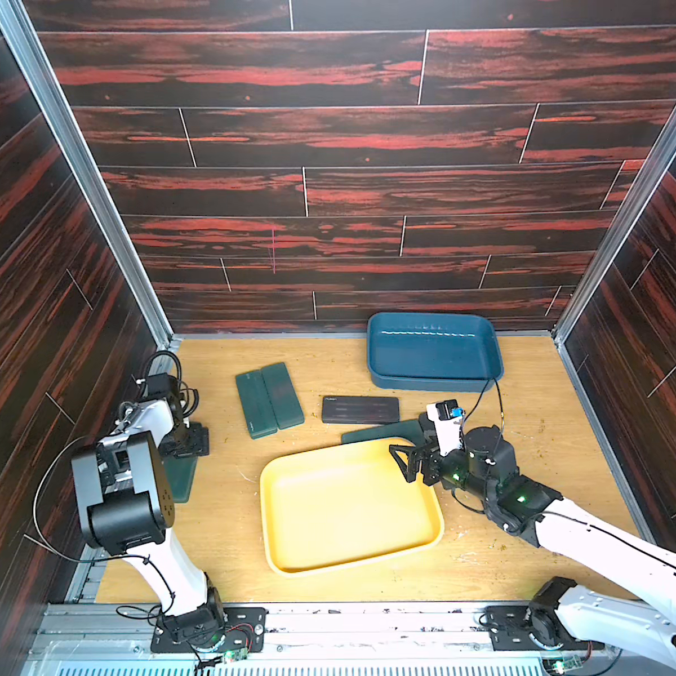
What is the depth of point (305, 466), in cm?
90.4
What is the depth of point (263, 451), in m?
0.992
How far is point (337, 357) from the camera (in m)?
1.180
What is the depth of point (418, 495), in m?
0.906
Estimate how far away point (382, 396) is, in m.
1.092
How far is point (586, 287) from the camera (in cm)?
110.0
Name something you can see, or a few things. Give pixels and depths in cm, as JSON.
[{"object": "green pencil case", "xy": [287, 413], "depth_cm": 104.9}, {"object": "green pencil case", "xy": [257, 407], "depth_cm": 104.4}, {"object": "teal plastic tray", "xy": [441, 353], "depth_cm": 121.2}]
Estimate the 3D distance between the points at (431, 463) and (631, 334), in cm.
62.3
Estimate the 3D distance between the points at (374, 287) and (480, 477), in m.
0.678
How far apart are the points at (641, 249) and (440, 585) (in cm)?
85.0
